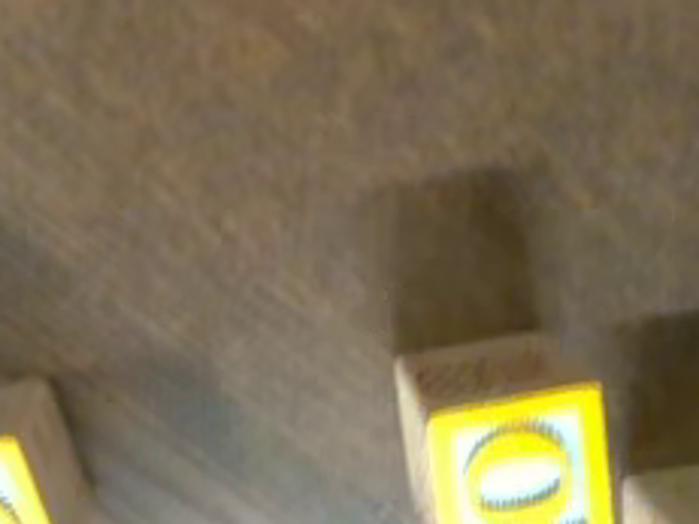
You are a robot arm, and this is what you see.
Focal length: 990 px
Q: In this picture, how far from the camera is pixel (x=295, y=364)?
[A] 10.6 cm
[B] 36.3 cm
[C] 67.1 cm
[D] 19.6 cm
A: D
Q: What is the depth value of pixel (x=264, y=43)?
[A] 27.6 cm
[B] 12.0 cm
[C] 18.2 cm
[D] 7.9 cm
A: C
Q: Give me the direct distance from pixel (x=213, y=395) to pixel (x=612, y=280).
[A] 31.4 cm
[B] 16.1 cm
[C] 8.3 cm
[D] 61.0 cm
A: C
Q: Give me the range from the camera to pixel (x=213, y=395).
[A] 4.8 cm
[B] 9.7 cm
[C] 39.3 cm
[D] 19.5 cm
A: D
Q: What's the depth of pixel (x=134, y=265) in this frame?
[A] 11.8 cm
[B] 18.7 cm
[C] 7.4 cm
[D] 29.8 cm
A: B
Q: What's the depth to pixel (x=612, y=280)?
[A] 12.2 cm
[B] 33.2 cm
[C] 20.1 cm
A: C
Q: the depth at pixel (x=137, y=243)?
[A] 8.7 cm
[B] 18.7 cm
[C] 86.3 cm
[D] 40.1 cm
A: B
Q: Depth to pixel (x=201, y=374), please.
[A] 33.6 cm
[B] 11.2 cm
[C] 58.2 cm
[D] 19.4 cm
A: D
